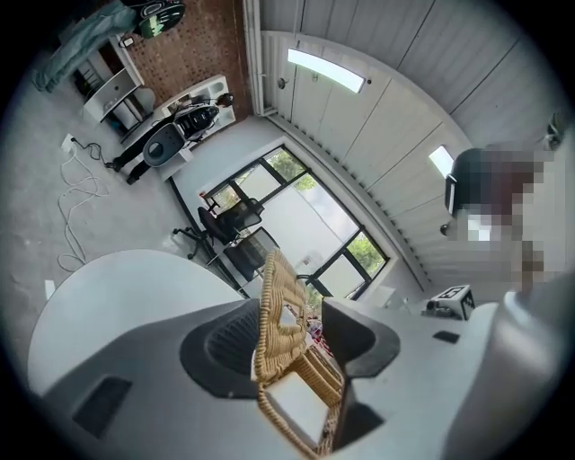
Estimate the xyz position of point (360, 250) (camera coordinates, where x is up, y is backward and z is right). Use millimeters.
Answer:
(-384, -2651, 1495)

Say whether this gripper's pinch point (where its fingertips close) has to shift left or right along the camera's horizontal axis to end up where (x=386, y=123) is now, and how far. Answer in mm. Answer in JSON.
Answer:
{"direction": "right", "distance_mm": 1271}

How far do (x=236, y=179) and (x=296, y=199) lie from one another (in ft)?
4.462

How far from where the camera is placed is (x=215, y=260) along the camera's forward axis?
6.516 ft

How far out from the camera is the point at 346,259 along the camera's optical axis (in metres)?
2.584

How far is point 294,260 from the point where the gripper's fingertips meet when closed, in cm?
243.1

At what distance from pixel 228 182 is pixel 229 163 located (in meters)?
0.412

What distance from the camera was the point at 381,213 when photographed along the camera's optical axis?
7.786 feet

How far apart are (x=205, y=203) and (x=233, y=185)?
67.4 centimetres

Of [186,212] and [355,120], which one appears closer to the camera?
[355,120]

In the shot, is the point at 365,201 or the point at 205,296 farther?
the point at 365,201

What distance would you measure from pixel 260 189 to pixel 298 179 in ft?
2.766

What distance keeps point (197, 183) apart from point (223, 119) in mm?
1446

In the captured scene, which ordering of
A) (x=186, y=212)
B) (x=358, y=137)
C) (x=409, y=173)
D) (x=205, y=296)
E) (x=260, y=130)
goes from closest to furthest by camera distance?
(x=205, y=296) < (x=409, y=173) < (x=358, y=137) < (x=186, y=212) < (x=260, y=130)

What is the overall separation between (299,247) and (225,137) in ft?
9.618

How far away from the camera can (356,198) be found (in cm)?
250.0

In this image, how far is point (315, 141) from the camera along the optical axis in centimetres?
255.4

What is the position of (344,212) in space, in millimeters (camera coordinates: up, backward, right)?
(419, -2801, 1191)

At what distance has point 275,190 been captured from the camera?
2670 millimetres

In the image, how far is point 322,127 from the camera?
2.145 m

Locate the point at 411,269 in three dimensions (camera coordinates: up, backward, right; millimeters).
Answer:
(-838, -2348, 2674)

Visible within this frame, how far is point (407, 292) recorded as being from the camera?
2251 millimetres

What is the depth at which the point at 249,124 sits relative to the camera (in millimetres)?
2707

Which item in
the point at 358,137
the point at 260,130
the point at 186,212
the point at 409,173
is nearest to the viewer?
the point at 409,173

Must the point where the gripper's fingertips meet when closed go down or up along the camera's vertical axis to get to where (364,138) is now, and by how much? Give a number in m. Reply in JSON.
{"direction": "up", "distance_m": 1.493}

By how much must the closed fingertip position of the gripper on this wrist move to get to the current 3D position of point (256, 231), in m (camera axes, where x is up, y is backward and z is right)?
(0.061, -1.949, -0.510)
